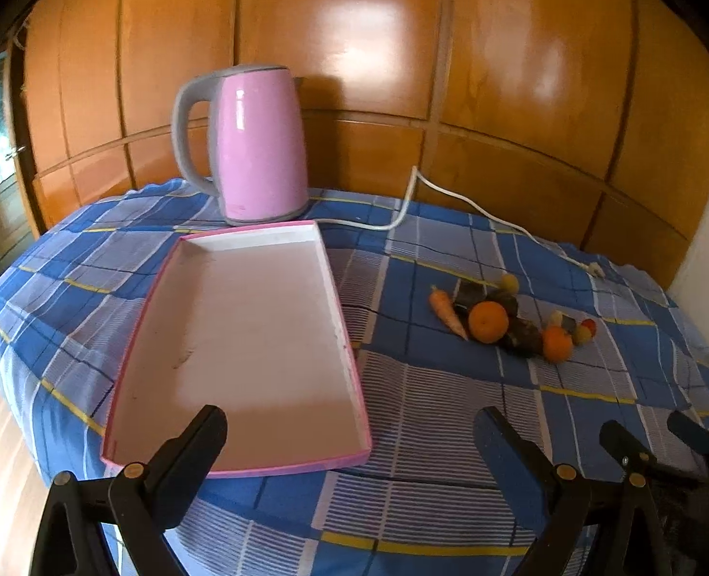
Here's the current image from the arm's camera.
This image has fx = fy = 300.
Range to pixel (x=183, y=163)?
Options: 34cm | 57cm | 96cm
34cm
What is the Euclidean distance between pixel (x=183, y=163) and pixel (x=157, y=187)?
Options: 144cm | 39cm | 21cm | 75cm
39cm
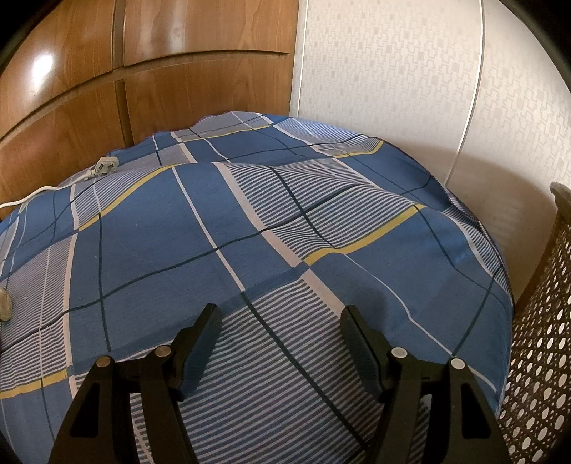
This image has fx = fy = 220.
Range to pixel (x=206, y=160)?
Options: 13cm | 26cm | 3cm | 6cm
26cm
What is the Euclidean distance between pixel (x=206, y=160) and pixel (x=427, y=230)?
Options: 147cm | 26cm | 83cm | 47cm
26cm
